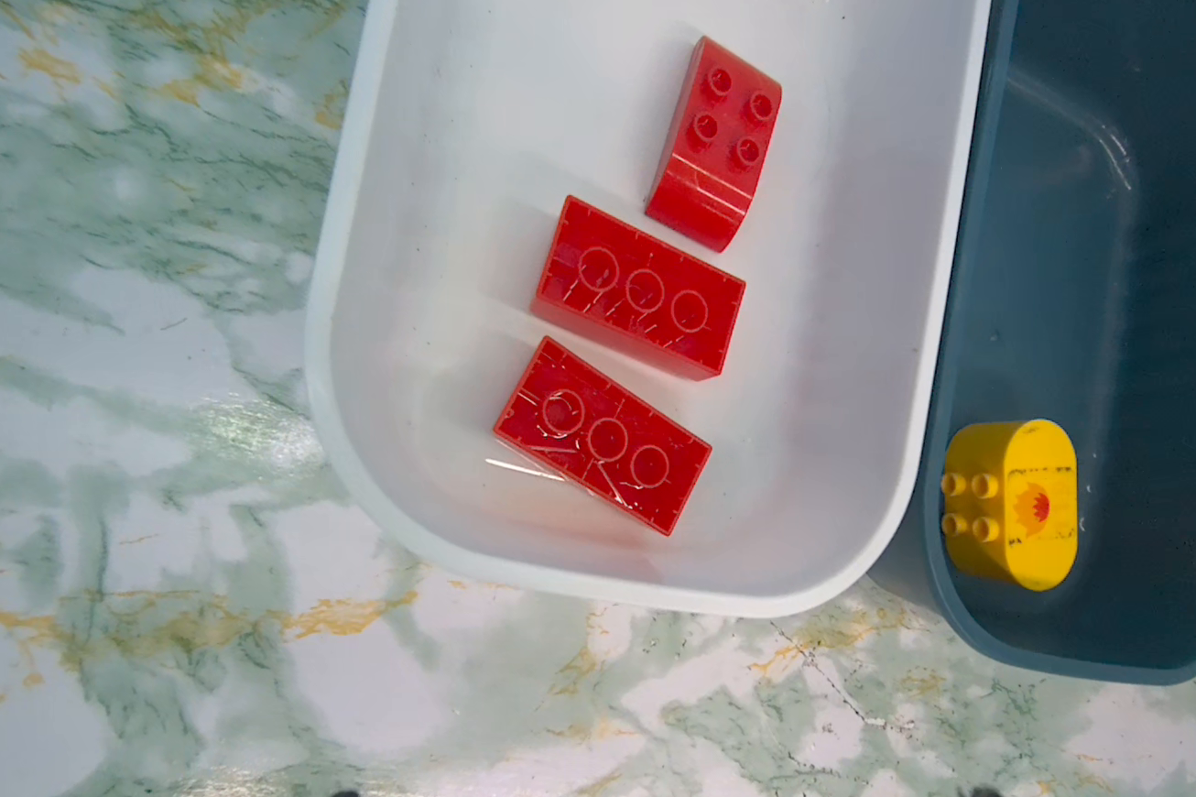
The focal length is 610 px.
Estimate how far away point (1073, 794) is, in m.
0.30
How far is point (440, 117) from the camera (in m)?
0.19
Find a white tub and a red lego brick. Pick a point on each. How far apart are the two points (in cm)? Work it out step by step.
White tub: pixel (522, 60), depth ≈ 20.5 cm
Red lego brick: pixel (577, 423), depth ≈ 19.0 cm
Offset across the image ≈ 11.6 cm
Depth offset = 20.5 − 19.0 = 1.5 cm
Distance = √(offset across the image² + depth offset²) = √(11.6² + 1.5²) = 11.7 cm
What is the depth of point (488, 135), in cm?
20.2
